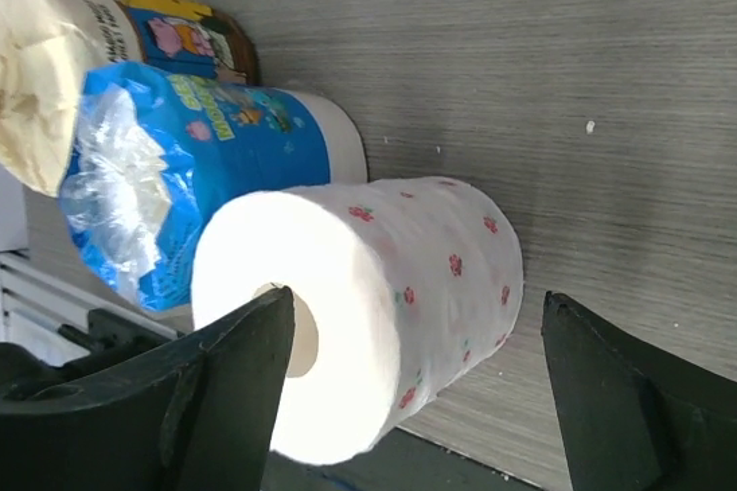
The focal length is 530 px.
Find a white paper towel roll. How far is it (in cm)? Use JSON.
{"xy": [402, 272], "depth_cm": 17.9}
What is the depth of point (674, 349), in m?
0.234
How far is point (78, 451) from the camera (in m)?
0.060
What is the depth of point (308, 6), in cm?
31.0
